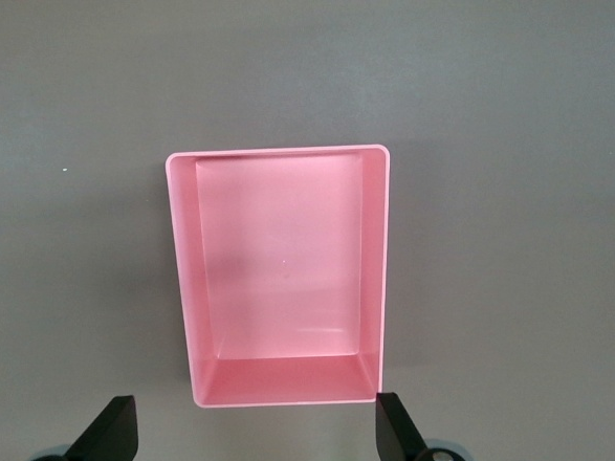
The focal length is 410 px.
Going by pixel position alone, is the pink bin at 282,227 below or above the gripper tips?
above
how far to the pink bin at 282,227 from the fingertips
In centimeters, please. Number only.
39.9
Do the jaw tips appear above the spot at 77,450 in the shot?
yes
